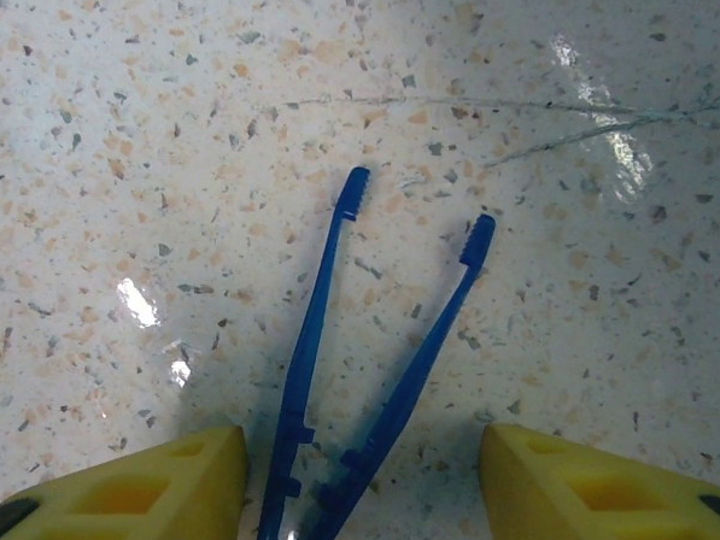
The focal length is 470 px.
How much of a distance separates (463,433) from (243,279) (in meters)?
0.053

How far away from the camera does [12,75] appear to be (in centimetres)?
9.4

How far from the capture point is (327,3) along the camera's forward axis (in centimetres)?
9.2

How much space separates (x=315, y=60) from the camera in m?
0.092

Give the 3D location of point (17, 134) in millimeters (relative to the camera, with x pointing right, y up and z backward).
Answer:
(-69, 27, -94)

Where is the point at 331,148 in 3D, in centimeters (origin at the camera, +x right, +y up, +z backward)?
(-0.6, 2.4, -9.2)

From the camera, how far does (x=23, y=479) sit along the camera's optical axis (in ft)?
0.314

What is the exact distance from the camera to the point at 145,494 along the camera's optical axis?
70 mm

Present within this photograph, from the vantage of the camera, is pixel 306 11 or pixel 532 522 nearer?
pixel 532 522

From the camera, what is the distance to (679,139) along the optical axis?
90 mm

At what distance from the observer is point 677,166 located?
91 mm

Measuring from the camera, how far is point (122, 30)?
3.65 inches

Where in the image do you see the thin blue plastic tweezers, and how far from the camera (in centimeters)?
(316, 341), 9.2 centimeters

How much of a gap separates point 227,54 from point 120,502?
81 millimetres

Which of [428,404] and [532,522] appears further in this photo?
[428,404]

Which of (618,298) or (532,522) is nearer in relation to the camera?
(532,522)

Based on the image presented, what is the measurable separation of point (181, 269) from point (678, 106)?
102mm

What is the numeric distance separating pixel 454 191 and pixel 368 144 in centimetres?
1.9
